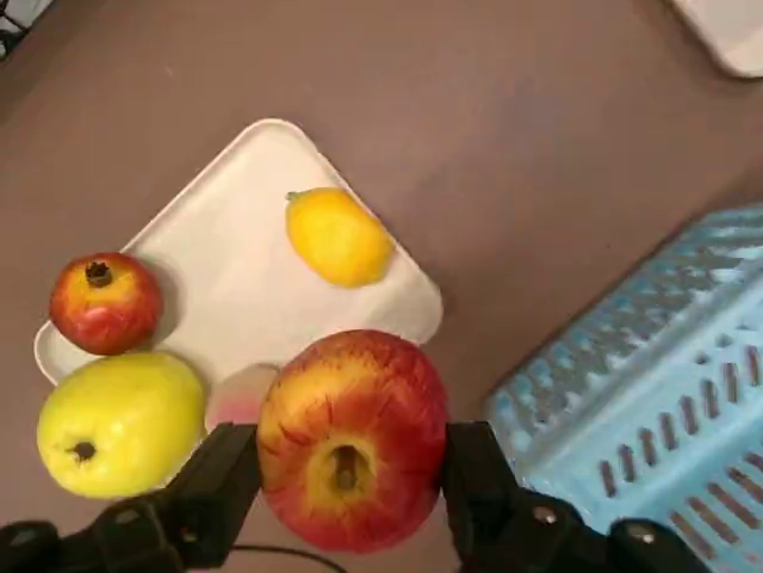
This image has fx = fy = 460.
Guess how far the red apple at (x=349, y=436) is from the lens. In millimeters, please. 120 mm
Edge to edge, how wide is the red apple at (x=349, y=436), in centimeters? 5.1 cm
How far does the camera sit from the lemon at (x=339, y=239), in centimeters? 32.1 cm
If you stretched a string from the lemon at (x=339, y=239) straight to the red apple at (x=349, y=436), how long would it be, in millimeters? 215 mm
